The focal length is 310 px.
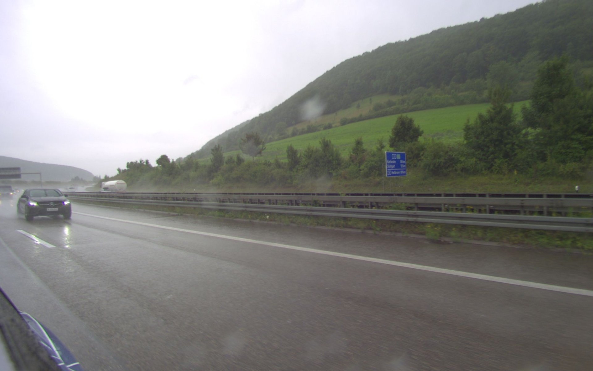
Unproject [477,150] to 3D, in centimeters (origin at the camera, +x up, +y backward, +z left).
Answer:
(330, -3083, -1861)

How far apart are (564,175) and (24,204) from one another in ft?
126

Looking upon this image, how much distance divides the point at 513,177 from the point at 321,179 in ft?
69.7

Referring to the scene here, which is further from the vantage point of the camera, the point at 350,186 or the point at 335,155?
the point at 335,155

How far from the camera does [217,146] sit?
73062 mm

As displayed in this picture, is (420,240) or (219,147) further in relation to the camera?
(219,147)

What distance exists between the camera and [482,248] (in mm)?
8017

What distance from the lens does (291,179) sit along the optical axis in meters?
44.6

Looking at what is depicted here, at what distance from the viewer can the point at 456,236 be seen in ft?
27.7

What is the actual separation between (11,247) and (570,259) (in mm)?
13908

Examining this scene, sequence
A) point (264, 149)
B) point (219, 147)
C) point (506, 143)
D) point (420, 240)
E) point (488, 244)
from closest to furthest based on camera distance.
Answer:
point (488, 244) → point (420, 240) → point (506, 143) → point (264, 149) → point (219, 147)

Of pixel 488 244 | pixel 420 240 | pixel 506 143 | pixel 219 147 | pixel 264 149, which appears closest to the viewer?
pixel 488 244

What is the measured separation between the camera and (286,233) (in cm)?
1275

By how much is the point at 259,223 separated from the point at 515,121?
2742 centimetres

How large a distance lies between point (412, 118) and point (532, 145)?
14449 millimetres

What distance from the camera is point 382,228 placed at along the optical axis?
10015mm

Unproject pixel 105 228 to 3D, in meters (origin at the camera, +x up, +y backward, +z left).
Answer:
(-1.69, -12.07, 7.31)

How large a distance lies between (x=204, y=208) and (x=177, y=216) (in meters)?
2.75

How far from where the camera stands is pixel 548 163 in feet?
85.7

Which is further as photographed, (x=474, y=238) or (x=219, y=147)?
(x=219, y=147)

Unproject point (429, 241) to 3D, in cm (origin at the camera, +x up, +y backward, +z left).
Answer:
(-158, -876, -392)

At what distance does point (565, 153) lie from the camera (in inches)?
1000

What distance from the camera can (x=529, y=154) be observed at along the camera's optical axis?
27.1m
